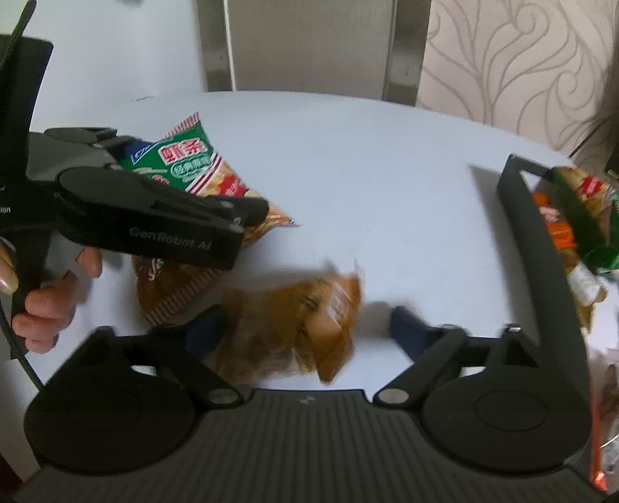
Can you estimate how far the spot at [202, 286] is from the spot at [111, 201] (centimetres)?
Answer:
Best guess: 8.3 centimetres.
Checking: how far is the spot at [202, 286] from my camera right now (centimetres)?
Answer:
Maybe 15.6 centimetres.
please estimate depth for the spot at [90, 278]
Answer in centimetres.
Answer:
Somewhere near 16.1 centimetres.
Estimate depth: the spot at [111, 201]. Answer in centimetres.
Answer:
It's roughly 8.3 centimetres from the lens.
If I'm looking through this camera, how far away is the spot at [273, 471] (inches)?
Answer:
It's roughly 1.4 inches from the lens.
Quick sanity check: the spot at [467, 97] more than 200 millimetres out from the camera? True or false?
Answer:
true
